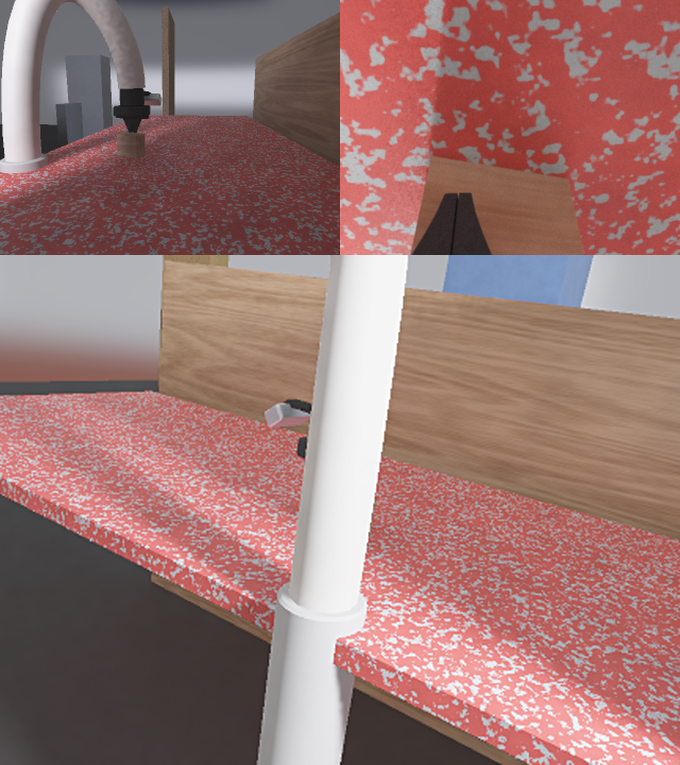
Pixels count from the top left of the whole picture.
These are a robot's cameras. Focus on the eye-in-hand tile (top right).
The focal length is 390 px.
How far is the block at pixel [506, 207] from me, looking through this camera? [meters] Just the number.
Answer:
0.148
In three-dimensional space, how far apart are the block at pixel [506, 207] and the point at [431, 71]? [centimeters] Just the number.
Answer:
5.8
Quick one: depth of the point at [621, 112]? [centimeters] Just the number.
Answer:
15.1
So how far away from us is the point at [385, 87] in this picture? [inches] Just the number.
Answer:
5.6
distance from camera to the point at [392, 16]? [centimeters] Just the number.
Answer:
12.6
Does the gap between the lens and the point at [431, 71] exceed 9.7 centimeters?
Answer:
Yes.
